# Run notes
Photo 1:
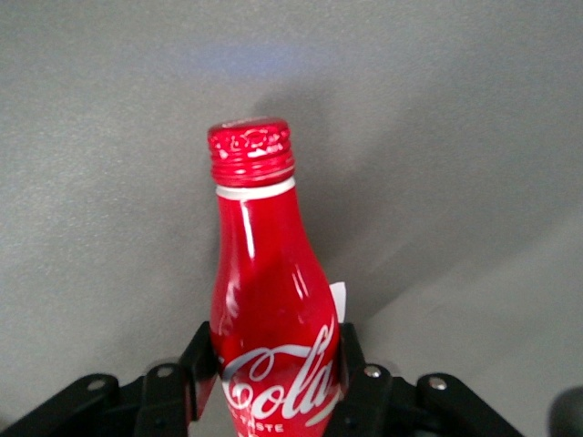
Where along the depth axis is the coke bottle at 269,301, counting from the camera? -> 10.8 cm
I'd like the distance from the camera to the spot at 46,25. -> 12.1 cm
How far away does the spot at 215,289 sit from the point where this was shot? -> 11.8 cm
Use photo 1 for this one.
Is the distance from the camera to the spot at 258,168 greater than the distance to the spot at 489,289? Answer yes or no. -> no
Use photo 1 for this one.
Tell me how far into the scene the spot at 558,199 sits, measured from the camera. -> 15.8 cm
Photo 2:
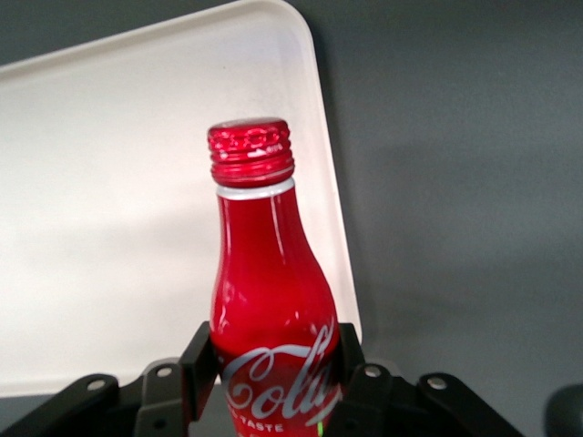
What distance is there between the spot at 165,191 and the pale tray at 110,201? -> 4.8 cm
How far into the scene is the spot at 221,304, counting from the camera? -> 11.4 cm
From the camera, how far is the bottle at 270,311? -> 10.8 cm
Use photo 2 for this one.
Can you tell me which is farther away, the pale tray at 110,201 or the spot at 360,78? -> the pale tray at 110,201
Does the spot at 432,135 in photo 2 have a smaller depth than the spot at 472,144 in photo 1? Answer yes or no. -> no
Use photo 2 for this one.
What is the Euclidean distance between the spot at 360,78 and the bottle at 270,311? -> 18.0 cm
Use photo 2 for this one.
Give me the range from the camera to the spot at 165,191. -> 26.6 cm
